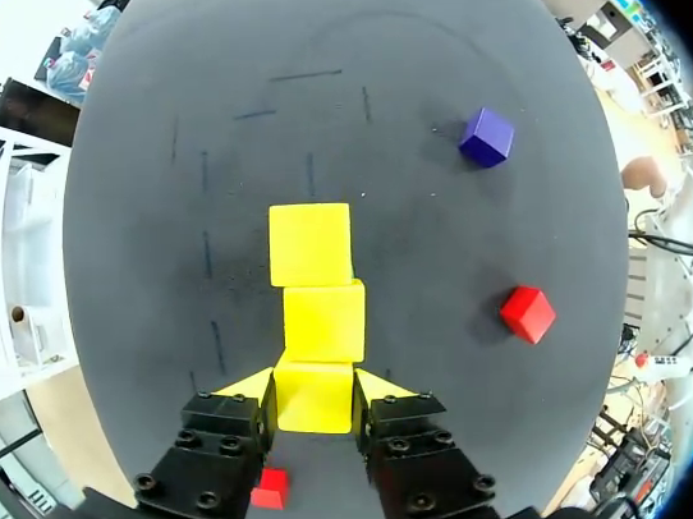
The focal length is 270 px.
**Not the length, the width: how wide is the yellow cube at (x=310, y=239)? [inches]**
1.1

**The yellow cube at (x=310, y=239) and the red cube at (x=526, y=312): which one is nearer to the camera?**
yellow cube

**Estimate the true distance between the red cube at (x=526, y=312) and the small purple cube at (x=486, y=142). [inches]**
4.7

